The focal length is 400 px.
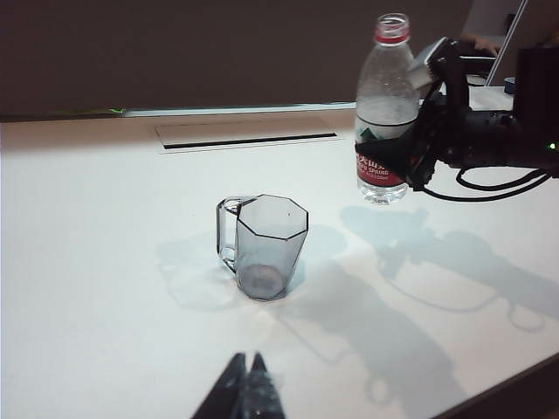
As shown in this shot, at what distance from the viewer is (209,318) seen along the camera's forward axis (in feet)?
1.431

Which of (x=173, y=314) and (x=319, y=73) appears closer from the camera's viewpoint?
(x=173, y=314)

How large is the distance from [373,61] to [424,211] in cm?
35.2

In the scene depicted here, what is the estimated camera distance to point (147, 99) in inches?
31.63

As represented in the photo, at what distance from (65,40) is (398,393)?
28.92 inches

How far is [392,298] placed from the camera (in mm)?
503

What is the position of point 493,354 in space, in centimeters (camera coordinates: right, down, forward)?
(23.6, 16.5, 45.4)

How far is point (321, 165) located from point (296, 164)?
5.1cm

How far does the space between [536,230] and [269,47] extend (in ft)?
2.032

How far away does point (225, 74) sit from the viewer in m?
0.837

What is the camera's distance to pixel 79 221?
0.533m

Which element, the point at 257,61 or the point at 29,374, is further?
the point at 257,61

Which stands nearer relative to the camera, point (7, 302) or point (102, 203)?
point (7, 302)

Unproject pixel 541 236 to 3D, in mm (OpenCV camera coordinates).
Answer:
(431, 43, 676)

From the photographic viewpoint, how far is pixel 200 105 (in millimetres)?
859

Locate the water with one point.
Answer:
[382, 112]

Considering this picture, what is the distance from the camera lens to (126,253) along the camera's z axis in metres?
0.497

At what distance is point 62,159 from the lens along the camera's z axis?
64.9 centimetres
